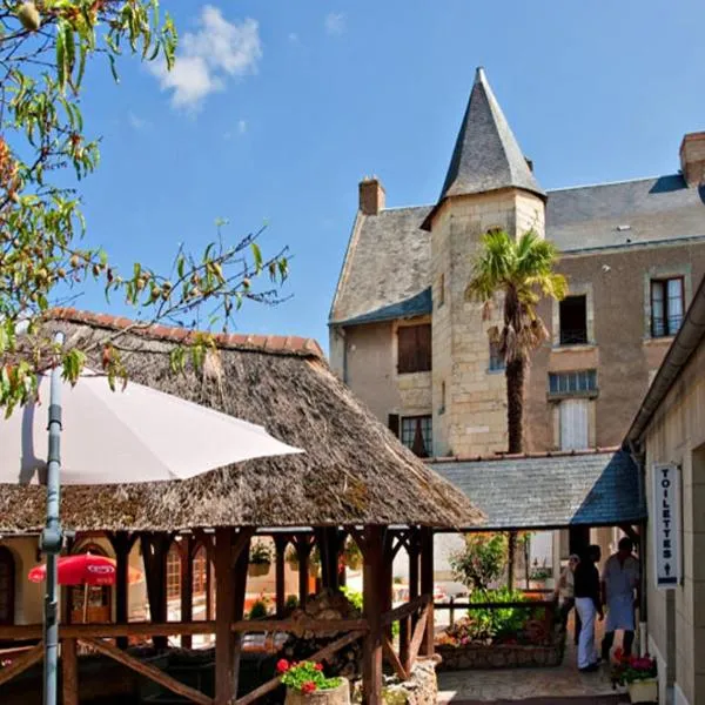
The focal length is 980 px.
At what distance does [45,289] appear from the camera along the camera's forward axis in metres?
4.40

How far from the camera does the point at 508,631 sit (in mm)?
14359

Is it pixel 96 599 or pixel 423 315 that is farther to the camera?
pixel 423 315

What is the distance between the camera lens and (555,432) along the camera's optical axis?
26062mm

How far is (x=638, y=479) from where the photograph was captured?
551 inches

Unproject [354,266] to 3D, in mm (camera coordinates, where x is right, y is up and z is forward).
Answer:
(56, 2747, 31281)

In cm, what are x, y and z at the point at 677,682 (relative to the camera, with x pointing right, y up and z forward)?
(281, -285, 851)

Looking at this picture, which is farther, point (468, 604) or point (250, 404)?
point (468, 604)

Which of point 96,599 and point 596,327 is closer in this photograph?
point 96,599

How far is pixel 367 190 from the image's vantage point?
3322 cm

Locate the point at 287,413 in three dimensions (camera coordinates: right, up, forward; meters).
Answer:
(-0.65, -0.61, 9.84)

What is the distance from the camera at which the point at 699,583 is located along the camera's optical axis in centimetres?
695

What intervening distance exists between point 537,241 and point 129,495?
16.5m

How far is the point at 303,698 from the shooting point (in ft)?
27.7

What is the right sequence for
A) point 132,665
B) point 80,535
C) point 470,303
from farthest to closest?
1. point 470,303
2. point 80,535
3. point 132,665

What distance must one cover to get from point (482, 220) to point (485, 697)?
53.5ft

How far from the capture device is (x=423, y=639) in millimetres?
12219

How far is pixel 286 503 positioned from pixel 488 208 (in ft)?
61.9

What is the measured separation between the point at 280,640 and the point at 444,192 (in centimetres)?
1464

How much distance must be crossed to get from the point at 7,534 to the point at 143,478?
14.5ft

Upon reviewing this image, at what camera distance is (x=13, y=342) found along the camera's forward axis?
12.2 feet

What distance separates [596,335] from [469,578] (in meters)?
10.2

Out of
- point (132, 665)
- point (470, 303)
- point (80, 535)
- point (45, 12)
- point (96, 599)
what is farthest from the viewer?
point (470, 303)
